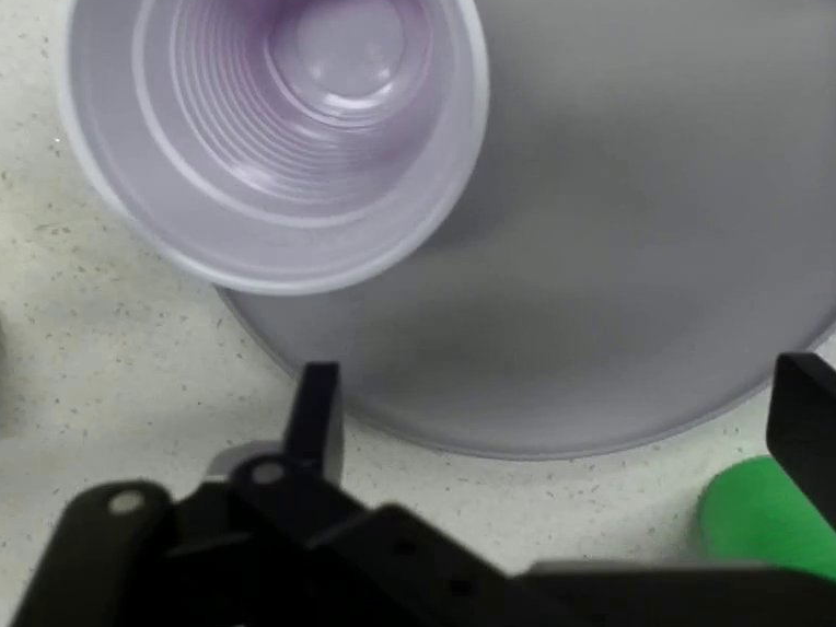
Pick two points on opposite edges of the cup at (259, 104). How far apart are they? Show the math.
True size ≈ 9.1 cm
Edges: (60, 104), (487, 104)
Size in the image = 487 - 60 = 427 px
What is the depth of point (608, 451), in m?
0.326
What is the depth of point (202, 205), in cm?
20.4
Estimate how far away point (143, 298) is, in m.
0.327
